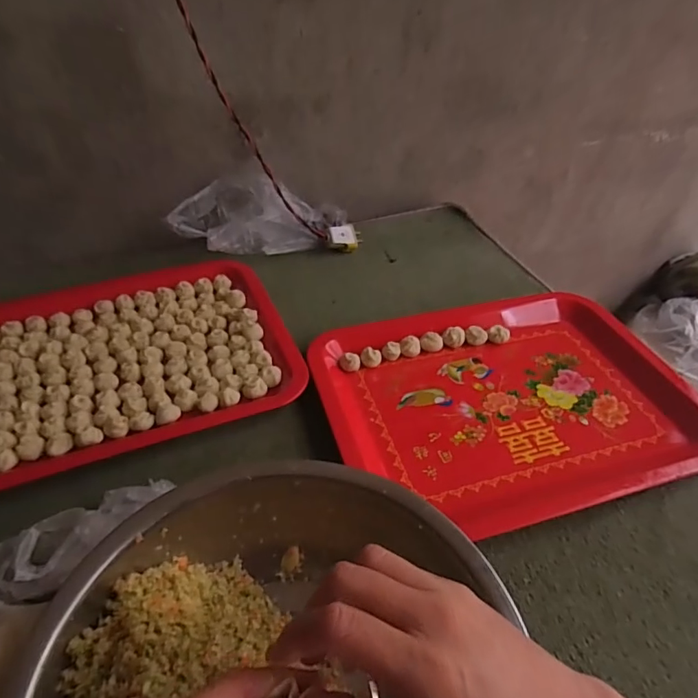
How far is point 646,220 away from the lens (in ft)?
3.508

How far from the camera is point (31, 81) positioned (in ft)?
1.788

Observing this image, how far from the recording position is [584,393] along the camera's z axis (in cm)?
52.3

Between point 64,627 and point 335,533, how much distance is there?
18.0 centimetres

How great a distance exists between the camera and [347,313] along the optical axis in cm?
61.9

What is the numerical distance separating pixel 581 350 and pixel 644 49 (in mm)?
588

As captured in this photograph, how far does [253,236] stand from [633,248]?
89.2cm

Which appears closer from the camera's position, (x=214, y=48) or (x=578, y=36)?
(x=214, y=48)

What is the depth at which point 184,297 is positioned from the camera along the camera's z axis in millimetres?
601

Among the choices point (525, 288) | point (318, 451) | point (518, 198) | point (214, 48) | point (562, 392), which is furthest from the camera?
point (518, 198)

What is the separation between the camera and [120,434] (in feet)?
1.476

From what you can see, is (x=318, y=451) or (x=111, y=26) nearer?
(x=318, y=451)

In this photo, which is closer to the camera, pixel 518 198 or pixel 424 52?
pixel 424 52

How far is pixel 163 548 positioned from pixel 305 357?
9.79 inches

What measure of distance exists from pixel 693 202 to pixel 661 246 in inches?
4.22

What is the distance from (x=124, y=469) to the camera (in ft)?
1.411

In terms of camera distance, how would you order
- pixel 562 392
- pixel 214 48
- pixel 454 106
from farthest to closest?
pixel 454 106 > pixel 214 48 > pixel 562 392

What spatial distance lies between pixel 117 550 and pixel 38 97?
1.706ft

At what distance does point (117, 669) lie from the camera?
10.35 inches

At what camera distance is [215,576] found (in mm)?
354

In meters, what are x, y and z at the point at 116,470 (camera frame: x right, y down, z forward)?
(-0.207, 0.108, 0.429)

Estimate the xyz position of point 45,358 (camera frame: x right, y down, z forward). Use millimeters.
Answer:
(-321, 10, 514)

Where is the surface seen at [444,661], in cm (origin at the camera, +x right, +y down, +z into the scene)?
(3.8, 12.3, 18.9)
